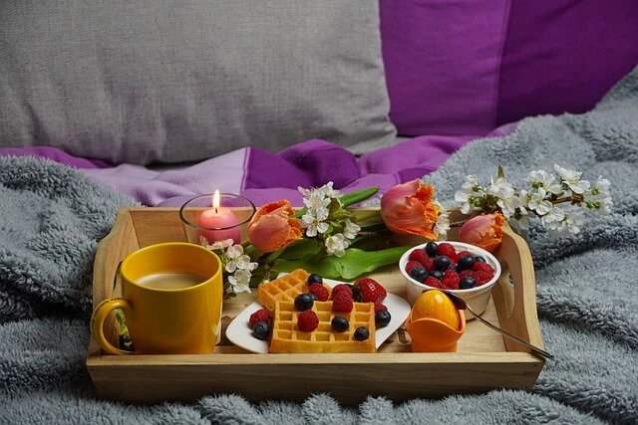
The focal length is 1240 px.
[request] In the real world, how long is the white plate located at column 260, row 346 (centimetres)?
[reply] 17.1 centimetres.
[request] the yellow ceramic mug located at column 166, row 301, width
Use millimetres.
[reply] 127 millimetres.
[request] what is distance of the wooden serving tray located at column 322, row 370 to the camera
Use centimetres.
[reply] 109.1 centimetres.
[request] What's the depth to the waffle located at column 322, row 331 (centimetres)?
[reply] 113.5 centimetres.
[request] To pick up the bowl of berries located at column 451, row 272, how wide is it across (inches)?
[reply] 3.8 inches.
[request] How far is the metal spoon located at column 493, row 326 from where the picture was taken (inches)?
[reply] 44.8 inches.
